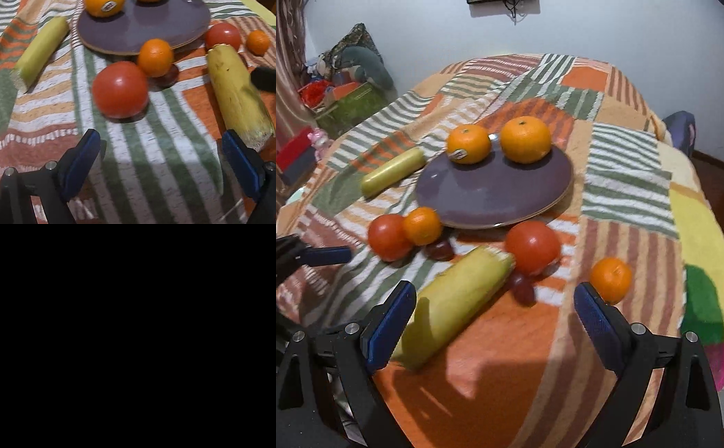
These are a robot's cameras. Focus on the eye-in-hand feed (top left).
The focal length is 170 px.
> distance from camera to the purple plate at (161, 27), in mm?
203 millimeters.
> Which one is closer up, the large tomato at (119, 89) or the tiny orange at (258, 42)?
The large tomato.
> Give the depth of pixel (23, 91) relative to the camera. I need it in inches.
6.7 inches.
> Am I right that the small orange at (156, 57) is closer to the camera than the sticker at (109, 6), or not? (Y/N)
Y.
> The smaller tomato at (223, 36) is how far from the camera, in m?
0.151 meters.
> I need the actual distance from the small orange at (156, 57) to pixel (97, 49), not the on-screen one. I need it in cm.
7.7 centimeters.
